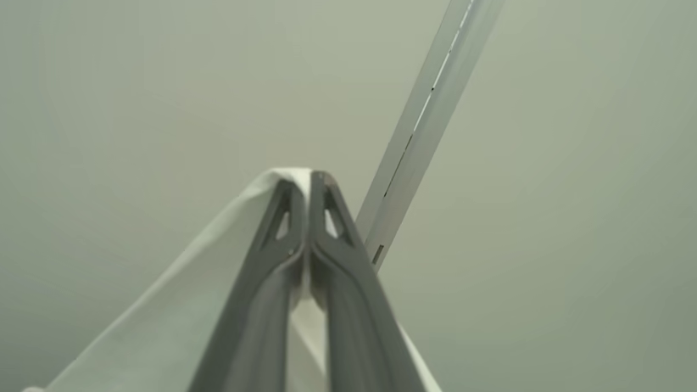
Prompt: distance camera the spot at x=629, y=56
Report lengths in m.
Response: Approx. 0.680 m

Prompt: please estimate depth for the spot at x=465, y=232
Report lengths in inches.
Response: Approx. 27.6 in

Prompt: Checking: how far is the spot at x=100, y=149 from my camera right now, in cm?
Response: Approx. 47.1 cm

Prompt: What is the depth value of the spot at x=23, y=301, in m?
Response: Approx. 0.501 m

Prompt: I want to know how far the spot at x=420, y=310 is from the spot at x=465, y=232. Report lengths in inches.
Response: Approx. 6.0 in

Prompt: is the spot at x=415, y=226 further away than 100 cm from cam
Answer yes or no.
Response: No

